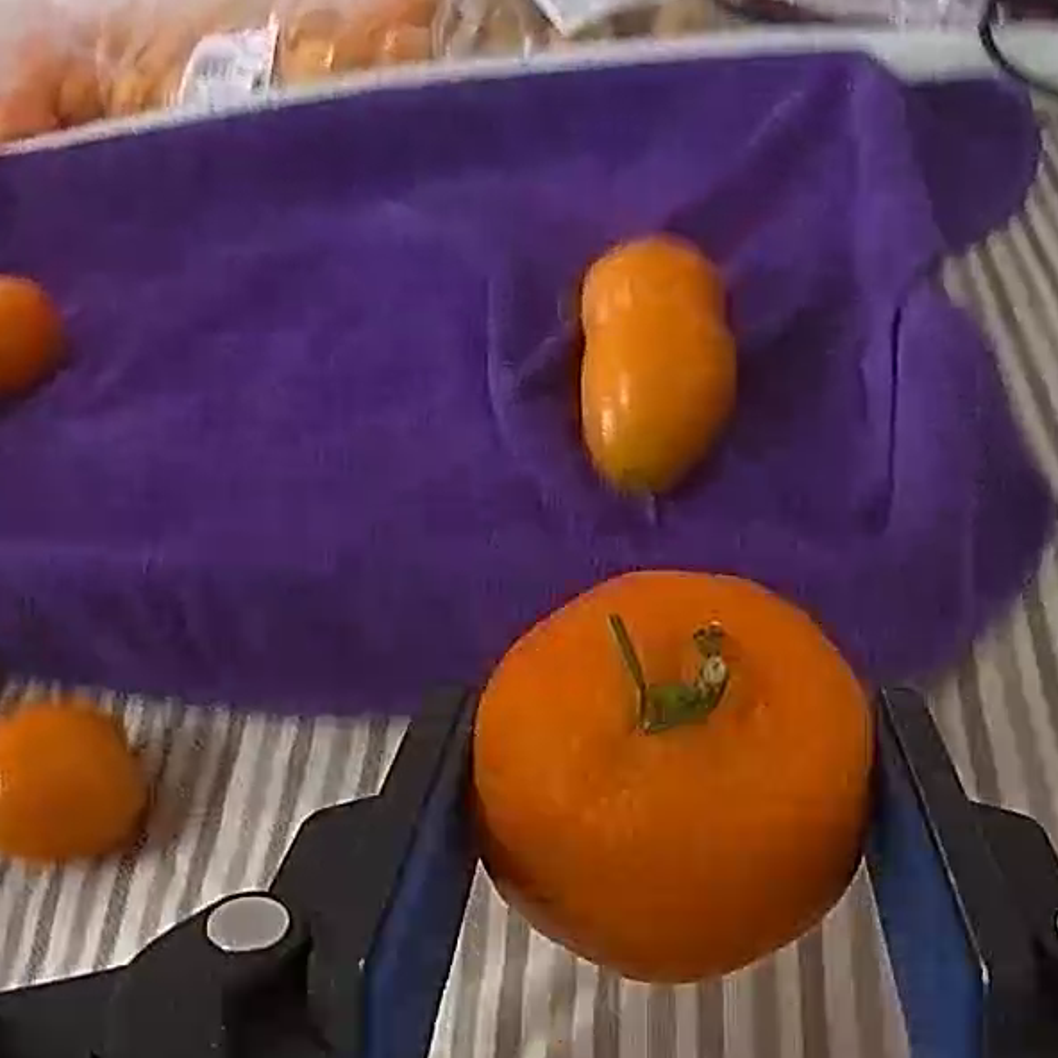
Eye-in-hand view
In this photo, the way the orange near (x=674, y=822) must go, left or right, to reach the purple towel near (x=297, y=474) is left.
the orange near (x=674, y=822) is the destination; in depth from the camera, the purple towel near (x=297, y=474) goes closer
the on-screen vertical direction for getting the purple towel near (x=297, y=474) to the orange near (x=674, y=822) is down
